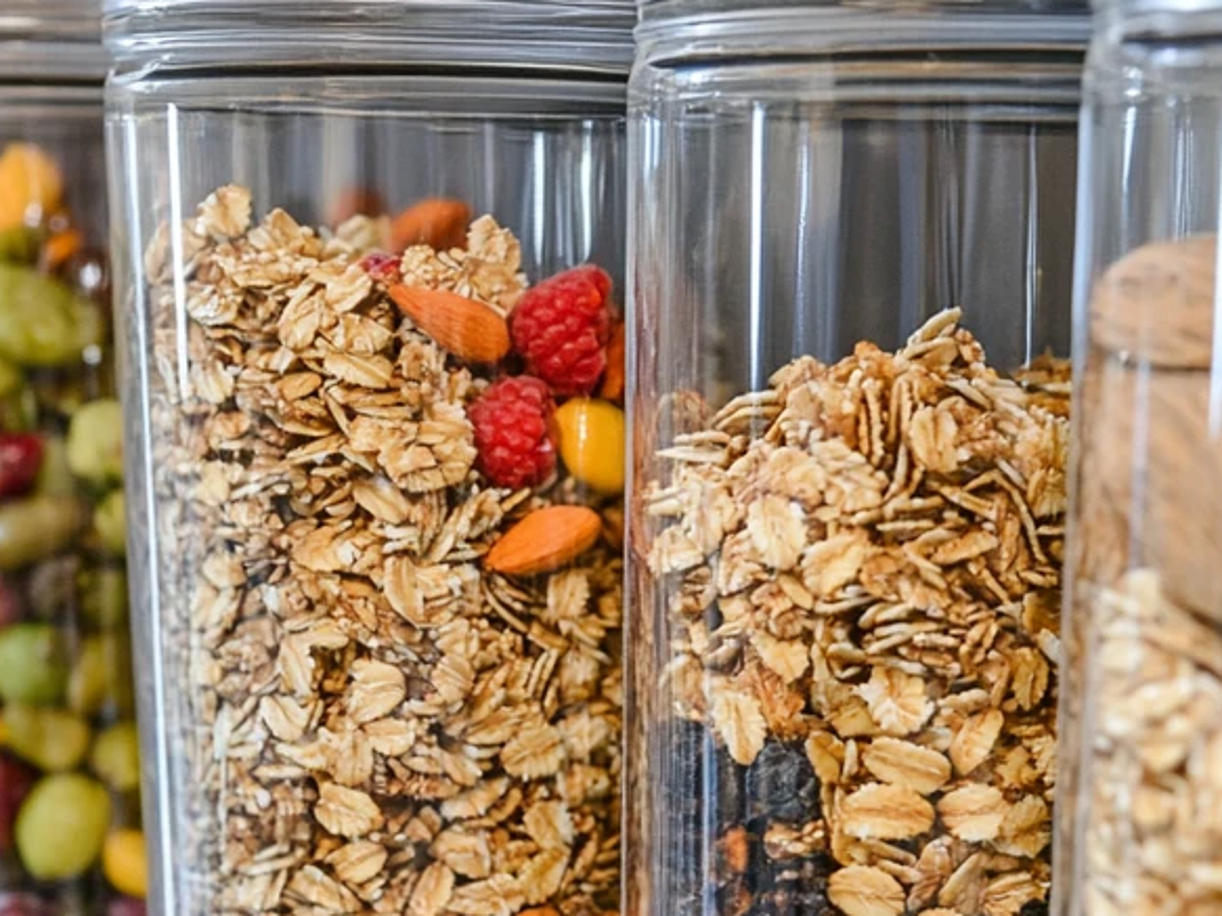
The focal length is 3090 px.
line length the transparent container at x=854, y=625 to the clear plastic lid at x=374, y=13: 0.153 m
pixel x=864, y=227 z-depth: 0.508 m
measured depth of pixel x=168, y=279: 0.579 m
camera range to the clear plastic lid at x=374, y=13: 0.565 m
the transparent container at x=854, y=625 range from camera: 0.498 m
